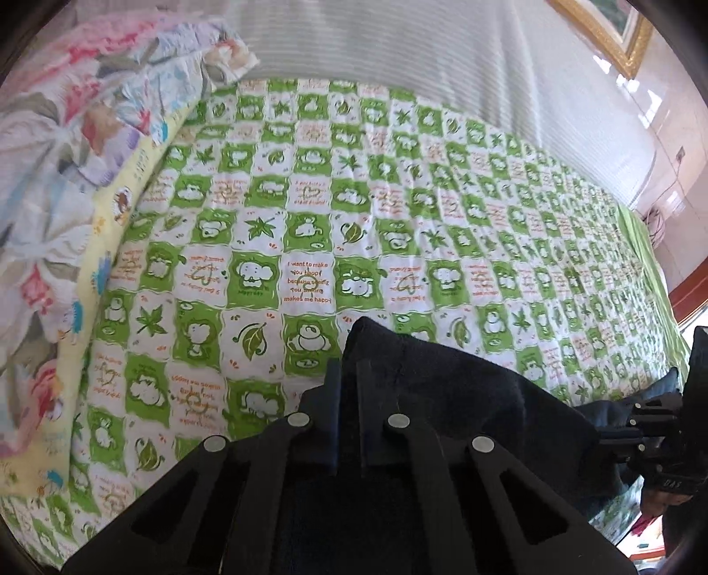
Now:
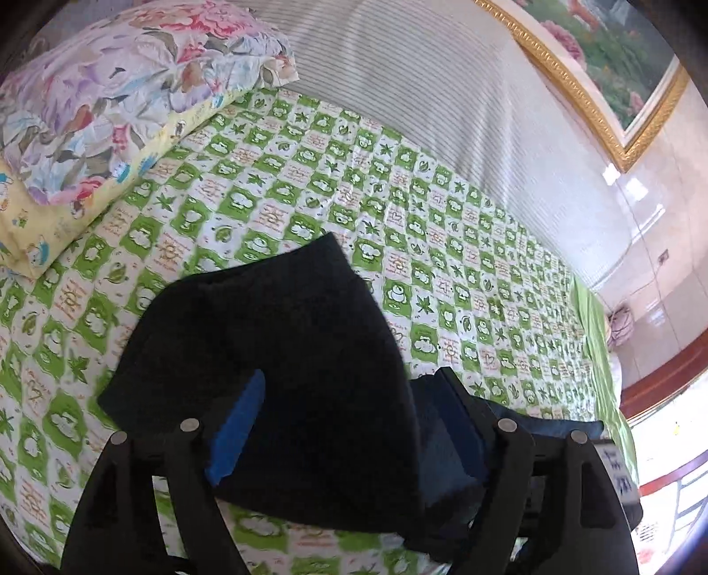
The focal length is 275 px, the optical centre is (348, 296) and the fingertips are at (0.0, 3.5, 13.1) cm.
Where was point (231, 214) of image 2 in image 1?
[250, 303]
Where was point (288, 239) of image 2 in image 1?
[344, 308]
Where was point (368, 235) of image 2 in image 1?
[436, 253]
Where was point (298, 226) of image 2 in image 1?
[349, 280]
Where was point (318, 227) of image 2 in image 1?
[375, 270]
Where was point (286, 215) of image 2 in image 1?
[325, 269]
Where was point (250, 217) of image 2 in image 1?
[278, 295]
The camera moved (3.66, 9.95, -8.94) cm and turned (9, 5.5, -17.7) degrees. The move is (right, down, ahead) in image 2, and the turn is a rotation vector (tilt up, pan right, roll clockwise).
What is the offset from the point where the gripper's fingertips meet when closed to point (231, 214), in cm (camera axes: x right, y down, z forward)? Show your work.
Match in image 1: (250, 303)
Lens distortion: too large to triangulate
Estimated depth ~ 27.6 cm
Right of the camera ~ -12.9 cm
Down from the camera ~ -9.0 cm
Offset = (right, down, depth) - fingertips = (-12.9, -9.0, 27.6) - (0.0, 3.5, 13.1) = (-12.9, -12.5, 14.5) cm
Would the fingertips close on that exact spot? no
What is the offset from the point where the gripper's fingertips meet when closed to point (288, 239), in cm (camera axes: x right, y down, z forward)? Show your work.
Match in image 1: (344, 308)
Lens distortion: small
Without the rotation = (344, 308) rotated by (-9, -5.5, 17.7) degrees = (307, 346)
Disparity in y = 346 - 239 = 107 px
Pixels from centre = 346 - 296 = 50 px
Depth = (focal length * move down - pixels from centre * move ahead) / disparity = (275 * 9.95 - 50 * (-8.94)) / 107 = (2736.25 - (-447)) / 107 = 3183.25 / 107 = 29.8 cm
Right of the camera ~ -6.7 cm
Down from the camera ~ -6.3 cm
Offset = (right, down, depth) - fingertips = (-6.7, -6.3, 29.8) - (0.0, 3.5, 13.1) = (-6.7, -9.8, 16.7) cm
Would the fingertips close on that exact spot? no
